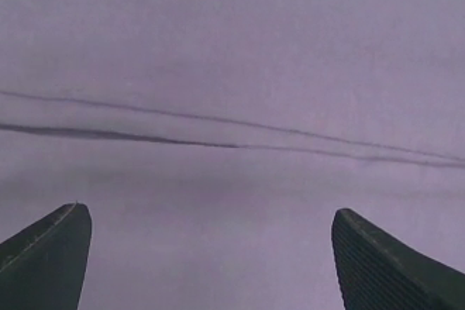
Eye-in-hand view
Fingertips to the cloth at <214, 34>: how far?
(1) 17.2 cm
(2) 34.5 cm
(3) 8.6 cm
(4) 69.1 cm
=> 3
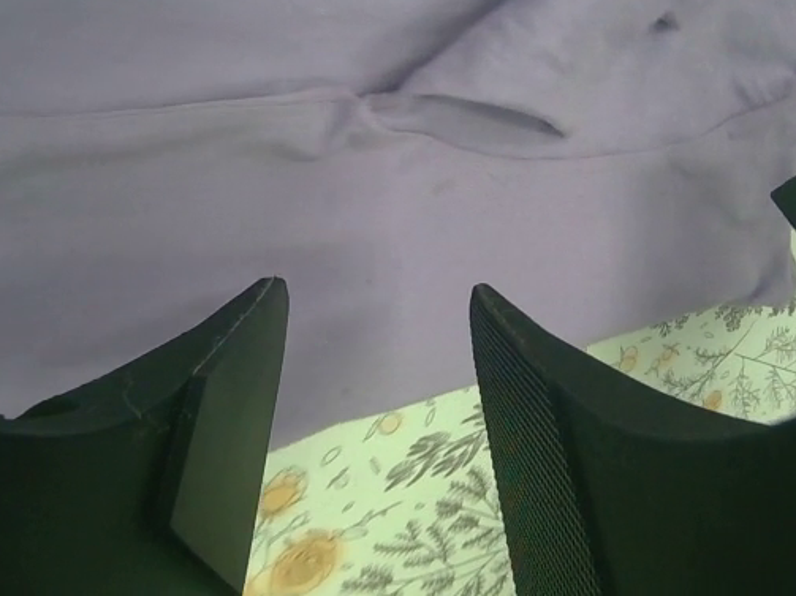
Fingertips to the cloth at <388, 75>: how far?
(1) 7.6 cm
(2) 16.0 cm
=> 1
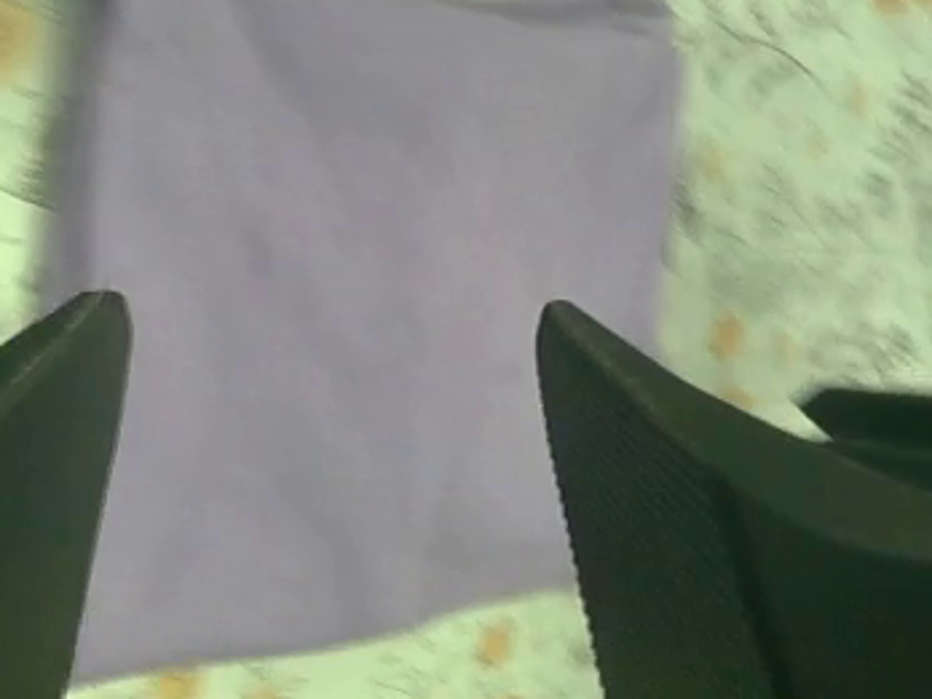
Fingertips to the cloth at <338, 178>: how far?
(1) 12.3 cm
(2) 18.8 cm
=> 2
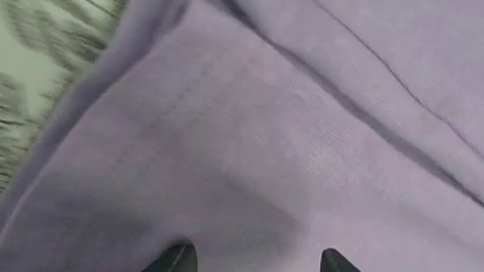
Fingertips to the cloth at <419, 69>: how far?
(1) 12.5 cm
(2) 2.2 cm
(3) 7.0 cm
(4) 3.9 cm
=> 3
